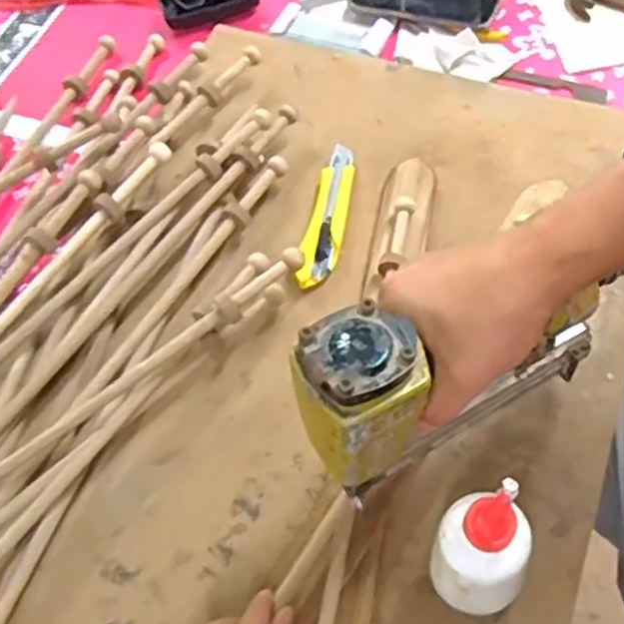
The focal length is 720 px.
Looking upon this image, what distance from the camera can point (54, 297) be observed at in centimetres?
64.6

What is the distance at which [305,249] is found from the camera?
632 millimetres

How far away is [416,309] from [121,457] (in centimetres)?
29.2

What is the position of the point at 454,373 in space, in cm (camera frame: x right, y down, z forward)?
(7.6, 3.3, 37.5)

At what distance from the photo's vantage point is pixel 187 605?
0.502m

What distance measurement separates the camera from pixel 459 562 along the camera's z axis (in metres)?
0.409

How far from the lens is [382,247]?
0.629 meters

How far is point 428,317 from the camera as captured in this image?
0.377 m

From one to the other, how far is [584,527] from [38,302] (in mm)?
479

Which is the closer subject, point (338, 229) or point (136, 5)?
point (338, 229)

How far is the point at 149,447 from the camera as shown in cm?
56.2

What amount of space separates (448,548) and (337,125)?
0.450 metres

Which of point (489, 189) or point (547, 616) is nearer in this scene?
point (547, 616)

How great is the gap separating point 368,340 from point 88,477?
298 mm

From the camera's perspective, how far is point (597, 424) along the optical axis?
53.6 cm

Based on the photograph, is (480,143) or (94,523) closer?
(94,523)

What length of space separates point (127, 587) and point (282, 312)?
0.246 m

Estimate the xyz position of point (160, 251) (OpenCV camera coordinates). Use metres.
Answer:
(-0.131, -0.052, 0.654)

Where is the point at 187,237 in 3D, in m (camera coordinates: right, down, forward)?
(-0.109, -0.066, 0.664)

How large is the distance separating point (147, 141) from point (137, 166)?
0.026 m

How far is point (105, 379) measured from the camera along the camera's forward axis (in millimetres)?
589

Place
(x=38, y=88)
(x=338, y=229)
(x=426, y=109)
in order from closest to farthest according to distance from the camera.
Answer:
(x=338, y=229), (x=426, y=109), (x=38, y=88)

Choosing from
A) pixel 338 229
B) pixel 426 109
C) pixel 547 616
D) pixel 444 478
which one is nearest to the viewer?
pixel 547 616
